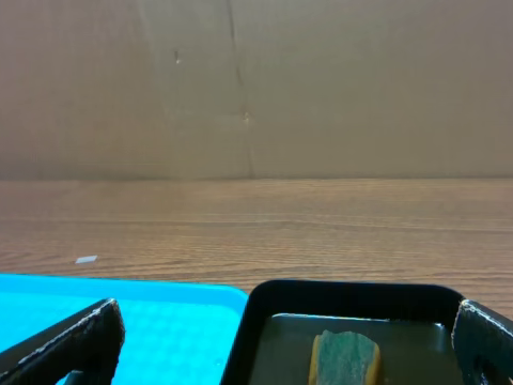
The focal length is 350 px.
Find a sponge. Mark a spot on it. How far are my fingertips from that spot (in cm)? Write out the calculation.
Where the fingertips would meet: pixel (285, 318), depth ≈ 9.5 cm
Sponge: pixel (345, 354), depth ≈ 26.0 cm
Ahead = object depth - fingertip depth = 26.0 - 9.5 = 16.5 cm
Right of the fingertips ≈ 4.5 cm
Down from the fingertips ≈ 8.8 cm
Distance = √(ahead² + right² + down²) = √(16.5² + 4.5² + 8.8²) = 19.2 cm
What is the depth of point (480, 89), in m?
0.532
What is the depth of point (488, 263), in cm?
39.2
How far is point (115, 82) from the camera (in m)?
0.621
